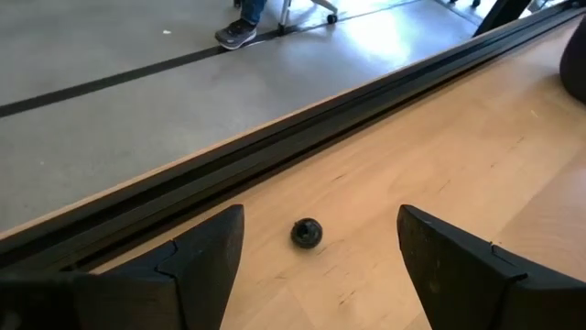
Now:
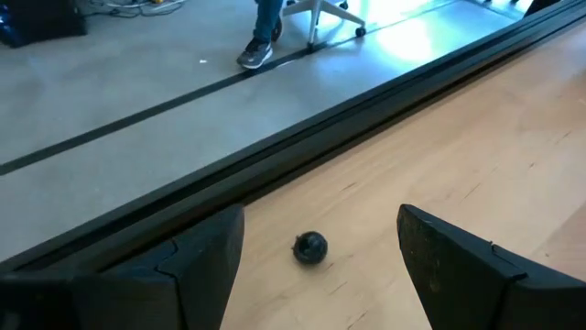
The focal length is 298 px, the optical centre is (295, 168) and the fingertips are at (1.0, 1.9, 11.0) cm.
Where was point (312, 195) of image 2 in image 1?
[304, 185]
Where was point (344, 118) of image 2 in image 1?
[336, 115]
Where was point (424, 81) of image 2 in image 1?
[407, 84]
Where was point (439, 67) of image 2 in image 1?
[420, 71]
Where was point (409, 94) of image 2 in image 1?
[393, 95]
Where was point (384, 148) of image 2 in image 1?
[368, 144]
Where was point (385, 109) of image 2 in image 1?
[370, 108]
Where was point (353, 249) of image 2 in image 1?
[344, 234]
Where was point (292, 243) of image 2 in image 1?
[289, 228]
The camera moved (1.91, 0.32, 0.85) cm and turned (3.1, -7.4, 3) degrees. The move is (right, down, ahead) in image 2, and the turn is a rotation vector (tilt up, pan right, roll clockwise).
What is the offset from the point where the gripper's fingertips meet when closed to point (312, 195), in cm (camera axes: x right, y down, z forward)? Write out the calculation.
In image 1: (304, 185)
Lens distortion: small
Corrected for the turn = (304, 185) rotated by (-3.1, 7.4, -3) degrees = (344, 200)
Disparity in x = 344 - 312 = 32 px
Pixels from centre = 344 - 295 = 49 px
Depth = (focal length * move right - pixels from centre * move ahead) / disparity = (298 * 1.91 - 49 * 0.85) / 32 = (569.18 - 41.65) / 32 = 527.53 / 32 = 16.5 cm
Right of the camera = (x - centre x) * depth / focal length = (312 - 295) * 16.5 / 298 = 0.9 cm
Down from the camera = (y - centre y) * depth / focal length = (195 - 168) * 16.5 / 298 = 1.5 cm
Offset = (right, down, depth) - fingertips = (0.9, 1.5, 16.5) - (1.0, 1.9, 11.0) = (-0.1, -0.4, 5.5) cm
Is that point where the fingertips would close? no
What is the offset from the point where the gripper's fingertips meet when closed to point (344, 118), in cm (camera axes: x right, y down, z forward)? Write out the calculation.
In image 1: (336, 115)
Lens distortion: small
Corrected for the turn = (336, 115) rotated by (-3.1, 7.4, -3) degrees = (373, 127)
Disparity in x = 373 - 344 = 29 px
Pixels from centre = 373 - 295 = 78 px
Depth = (focal length * move right - pixels from centre * move ahead) / disparity = (298 * 1.91 - 78 * 0.85) / 29 = (569.18 - 66.3) / 29 = 502.88 / 29 = 17.3 cm
Right of the camera = (x - centre x) * depth / focal length = (344 - 295) * 17.3 / 298 = 2.8 cm
Down from the camera = (y - centre y) * depth / focal length = (118 - 168) * 17.3 / 298 = -2.9 cm
Offset = (right, down, depth) - fingertips = (2.8, -2.9, 17.3) - (1.0, 1.9, 11.0) = (1.8, -4.8, 6.3) cm
Is that point where the fingertips would close? no
